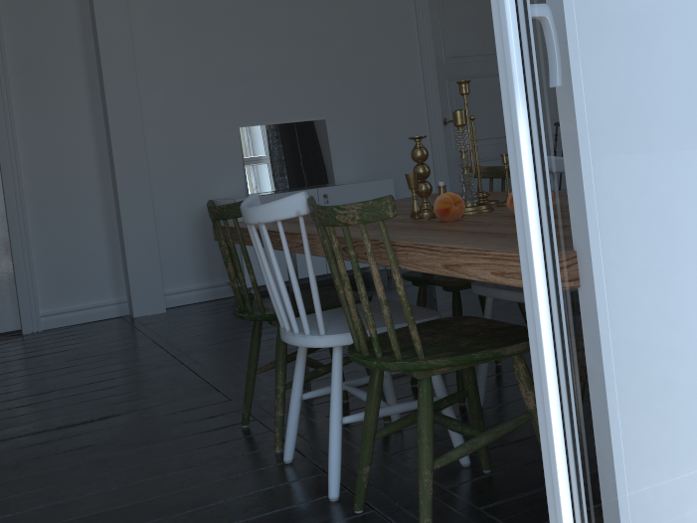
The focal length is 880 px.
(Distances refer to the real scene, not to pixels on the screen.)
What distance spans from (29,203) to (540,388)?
5292mm

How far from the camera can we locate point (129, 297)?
6148 mm

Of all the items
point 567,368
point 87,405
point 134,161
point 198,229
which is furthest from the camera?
point 567,368

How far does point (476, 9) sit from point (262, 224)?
5.45 metres

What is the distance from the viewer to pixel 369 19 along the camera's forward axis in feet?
22.5

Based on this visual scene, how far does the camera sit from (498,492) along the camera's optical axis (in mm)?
2343

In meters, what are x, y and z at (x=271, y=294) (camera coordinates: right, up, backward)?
(-0.22, -0.10, -2.59)

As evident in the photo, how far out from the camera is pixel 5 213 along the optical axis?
597 centimetres

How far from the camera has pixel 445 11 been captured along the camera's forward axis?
719cm

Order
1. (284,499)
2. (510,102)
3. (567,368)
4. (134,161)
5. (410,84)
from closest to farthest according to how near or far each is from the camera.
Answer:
1. (510,102)
2. (284,499)
3. (134,161)
4. (410,84)
5. (567,368)

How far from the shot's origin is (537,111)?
14.8 metres

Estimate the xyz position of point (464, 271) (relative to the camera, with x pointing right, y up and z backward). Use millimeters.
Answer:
(226, -19, -1704)

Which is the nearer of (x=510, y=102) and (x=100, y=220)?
(x=510, y=102)

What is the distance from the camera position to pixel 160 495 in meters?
2.65

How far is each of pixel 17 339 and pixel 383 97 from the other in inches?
128

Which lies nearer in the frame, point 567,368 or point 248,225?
point 248,225

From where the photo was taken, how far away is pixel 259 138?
21.5ft

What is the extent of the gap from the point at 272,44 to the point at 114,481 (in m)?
4.41

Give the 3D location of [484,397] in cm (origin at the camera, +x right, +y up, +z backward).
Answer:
(49, -49, -321)

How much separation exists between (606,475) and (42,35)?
11.4 m

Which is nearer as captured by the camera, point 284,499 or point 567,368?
point 284,499

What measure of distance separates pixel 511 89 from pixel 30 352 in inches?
182

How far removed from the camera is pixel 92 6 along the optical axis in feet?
19.3
